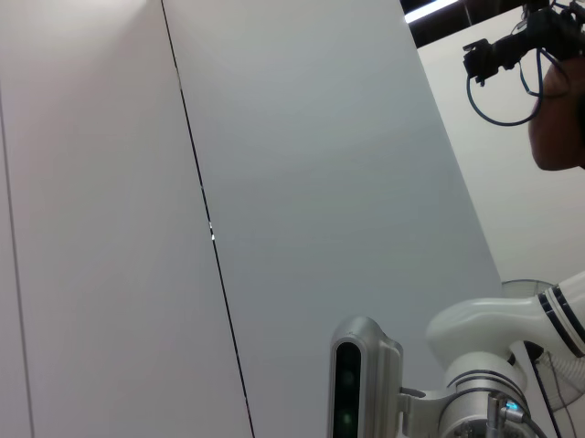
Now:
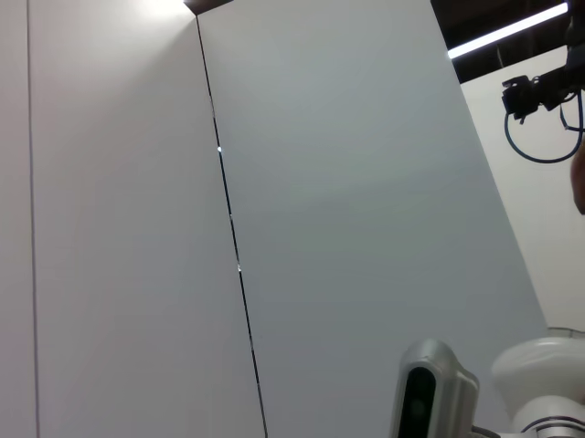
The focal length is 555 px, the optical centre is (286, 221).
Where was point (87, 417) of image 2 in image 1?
[74, 382]
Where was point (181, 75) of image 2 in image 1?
[146, 48]
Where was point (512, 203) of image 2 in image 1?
[478, 162]
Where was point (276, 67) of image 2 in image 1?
[240, 39]
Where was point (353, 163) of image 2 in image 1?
[318, 132]
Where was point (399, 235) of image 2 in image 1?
[364, 200]
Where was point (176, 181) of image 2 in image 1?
[147, 155]
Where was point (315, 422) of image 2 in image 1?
[290, 377]
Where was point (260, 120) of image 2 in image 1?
[226, 92]
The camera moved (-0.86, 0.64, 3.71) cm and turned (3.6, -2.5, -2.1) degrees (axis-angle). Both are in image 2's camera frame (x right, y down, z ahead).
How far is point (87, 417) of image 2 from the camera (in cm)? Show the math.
Same point in image 1: (74, 382)
Lens distortion: small
With the camera's turn undone = (74, 382) rotated by (-3.6, 2.5, 2.1) degrees = (91, 410)
Disparity in y = 410 − 417 = -7 px, too small to triangulate
Depth by eye ≈ 51.2 cm
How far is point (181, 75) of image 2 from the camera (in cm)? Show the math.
Same point in image 1: (146, 48)
Lens distortion: small
With the camera's turn undone = (146, 48) rotated by (-3.6, 2.5, 2.1) degrees = (179, 83)
Disparity in y = 83 − 75 = 8 px, too small to triangulate
Depth by eye ≈ 95.1 cm
